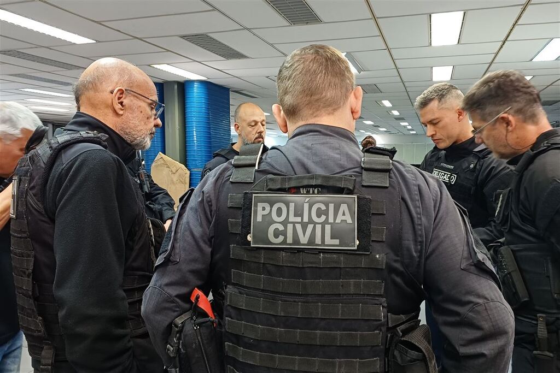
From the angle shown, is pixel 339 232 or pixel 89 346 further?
pixel 89 346

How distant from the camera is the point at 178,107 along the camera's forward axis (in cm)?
682

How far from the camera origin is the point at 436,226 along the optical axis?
0.90m

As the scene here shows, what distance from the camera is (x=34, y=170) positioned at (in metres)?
1.20

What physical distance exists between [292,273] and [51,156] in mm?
835

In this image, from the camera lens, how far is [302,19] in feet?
12.5

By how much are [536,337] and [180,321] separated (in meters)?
1.31

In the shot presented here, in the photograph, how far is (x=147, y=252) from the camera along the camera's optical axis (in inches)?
51.3

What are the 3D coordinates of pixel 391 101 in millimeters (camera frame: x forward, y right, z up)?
(9570, 2800, 2132)

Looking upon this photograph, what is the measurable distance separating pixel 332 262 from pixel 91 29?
14.1ft

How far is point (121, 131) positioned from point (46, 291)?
0.62 m

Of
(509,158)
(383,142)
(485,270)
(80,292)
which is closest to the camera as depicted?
(485,270)

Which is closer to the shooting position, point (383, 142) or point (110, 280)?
point (110, 280)

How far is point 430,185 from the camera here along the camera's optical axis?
0.93m

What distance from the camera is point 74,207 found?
3.55 ft

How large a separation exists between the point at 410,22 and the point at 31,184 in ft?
12.6

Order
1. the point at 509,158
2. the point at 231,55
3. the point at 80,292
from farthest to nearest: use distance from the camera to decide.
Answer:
the point at 231,55
the point at 509,158
the point at 80,292

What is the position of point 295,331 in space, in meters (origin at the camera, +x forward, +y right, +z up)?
(0.87, 0.04, -0.33)

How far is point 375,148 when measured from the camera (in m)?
0.93

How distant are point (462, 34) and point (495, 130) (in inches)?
128

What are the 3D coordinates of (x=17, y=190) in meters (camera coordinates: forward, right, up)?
(1.25, -0.86, -0.01)

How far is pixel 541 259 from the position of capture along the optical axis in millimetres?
1425

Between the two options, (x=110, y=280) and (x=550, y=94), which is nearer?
(x=110, y=280)
